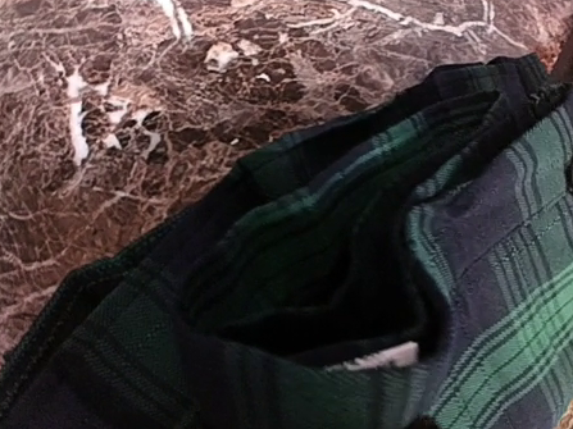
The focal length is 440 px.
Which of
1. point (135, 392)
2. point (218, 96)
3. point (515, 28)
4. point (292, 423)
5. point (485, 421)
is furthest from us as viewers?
point (515, 28)

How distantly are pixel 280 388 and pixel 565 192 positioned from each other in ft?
0.49

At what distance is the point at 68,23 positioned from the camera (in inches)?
6.35

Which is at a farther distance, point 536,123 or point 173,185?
point 173,185

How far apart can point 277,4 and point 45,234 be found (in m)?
0.15

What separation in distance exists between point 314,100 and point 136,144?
88 millimetres

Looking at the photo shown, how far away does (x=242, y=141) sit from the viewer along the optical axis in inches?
7.51

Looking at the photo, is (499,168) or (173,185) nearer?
(499,168)

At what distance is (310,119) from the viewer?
0.678ft

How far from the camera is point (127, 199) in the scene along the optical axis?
16.7 cm

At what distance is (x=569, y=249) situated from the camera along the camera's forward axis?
16.0 centimetres

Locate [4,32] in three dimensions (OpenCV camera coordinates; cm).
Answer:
(-12.0, -7.6, 14.9)

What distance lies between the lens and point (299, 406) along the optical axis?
7.5 cm

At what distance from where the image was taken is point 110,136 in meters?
0.17

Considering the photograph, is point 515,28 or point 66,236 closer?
point 66,236

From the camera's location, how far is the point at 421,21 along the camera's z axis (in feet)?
0.82

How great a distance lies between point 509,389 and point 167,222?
15.3 cm

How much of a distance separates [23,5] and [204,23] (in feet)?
0.28

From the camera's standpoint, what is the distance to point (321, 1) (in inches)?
8.57

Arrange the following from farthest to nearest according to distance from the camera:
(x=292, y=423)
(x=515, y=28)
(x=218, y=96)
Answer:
(x=515, y=28) → (x=218, y=96) → (x=292, y=423)

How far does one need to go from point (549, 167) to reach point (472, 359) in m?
0.08

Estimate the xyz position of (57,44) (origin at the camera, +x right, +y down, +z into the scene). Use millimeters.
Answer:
(-97, -71, 159)

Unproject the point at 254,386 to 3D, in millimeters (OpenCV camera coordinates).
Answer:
(-6, 31, 76)
